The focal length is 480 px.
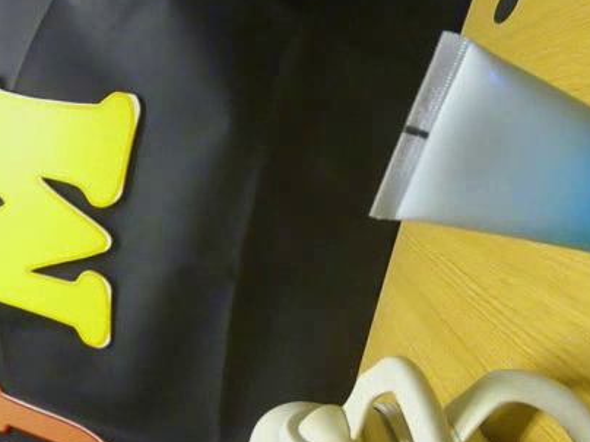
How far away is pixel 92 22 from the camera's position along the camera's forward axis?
0.50 meters

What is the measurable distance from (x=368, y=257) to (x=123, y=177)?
12.47 inches

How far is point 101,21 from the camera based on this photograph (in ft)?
1.63

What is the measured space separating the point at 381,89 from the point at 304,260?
244mm

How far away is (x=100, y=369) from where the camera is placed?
56.7 centimetres

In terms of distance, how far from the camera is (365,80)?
517 mm

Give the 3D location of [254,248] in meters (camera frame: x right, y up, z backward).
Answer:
(-0.048, -0.036, -0.540)

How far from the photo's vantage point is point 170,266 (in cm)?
54.5

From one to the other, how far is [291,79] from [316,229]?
0.655 ft

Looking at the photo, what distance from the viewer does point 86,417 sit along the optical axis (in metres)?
0.58

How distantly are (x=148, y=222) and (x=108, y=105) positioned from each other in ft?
0.55

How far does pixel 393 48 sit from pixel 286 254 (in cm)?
30.3

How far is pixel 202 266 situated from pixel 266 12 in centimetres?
34.3

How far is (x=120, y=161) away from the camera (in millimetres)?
527

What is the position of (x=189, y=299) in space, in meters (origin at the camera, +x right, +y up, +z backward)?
(-0.133, -0.104, -0.549)

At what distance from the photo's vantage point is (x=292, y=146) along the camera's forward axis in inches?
20.68

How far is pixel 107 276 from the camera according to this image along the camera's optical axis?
0.55 meters

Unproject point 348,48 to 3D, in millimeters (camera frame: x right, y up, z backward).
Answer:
(50, 230, -511)
